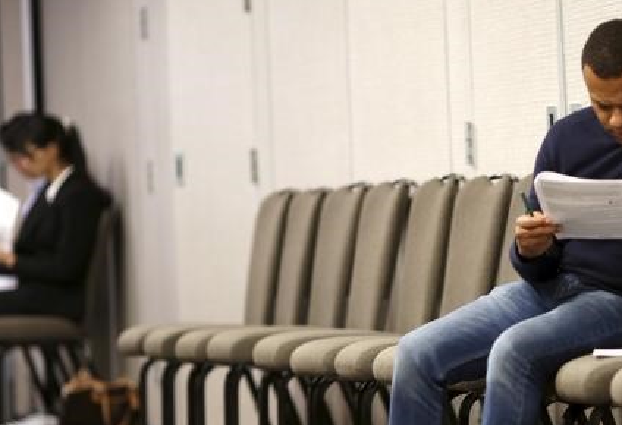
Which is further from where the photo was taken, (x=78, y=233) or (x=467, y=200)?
(x=78, y=233)

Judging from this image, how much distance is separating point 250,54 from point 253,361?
286 centimetres

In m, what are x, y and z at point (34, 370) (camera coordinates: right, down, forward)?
(-1.29, 0.73, 16.30)

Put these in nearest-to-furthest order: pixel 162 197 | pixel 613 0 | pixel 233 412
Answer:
1. pixel 613 0
2. pixel 233 412
3. pixel 162 197

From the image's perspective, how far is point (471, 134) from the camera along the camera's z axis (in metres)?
11.1

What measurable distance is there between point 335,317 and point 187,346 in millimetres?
510

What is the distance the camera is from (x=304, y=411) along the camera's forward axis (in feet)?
42.4

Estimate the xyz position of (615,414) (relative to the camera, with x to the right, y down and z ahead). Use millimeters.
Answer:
(844, 559, 9657)

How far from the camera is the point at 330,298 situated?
1181 centimetres

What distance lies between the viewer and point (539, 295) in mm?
8476

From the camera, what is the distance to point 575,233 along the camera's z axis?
8.11 metres

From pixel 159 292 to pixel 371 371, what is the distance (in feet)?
20.3

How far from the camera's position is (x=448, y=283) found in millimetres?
10220

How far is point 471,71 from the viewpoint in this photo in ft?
36.2

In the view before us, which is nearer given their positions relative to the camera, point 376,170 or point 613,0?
point 613,0

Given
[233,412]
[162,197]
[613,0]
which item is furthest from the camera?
[162,197]

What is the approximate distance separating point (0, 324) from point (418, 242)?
5.16 metres

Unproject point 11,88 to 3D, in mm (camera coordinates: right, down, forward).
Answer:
(-1539, -636, 17979)

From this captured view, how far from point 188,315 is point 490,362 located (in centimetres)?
678

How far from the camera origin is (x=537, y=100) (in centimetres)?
1042

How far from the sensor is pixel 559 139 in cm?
855

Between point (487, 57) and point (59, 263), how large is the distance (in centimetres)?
514

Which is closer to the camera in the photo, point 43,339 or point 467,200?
point 467,200
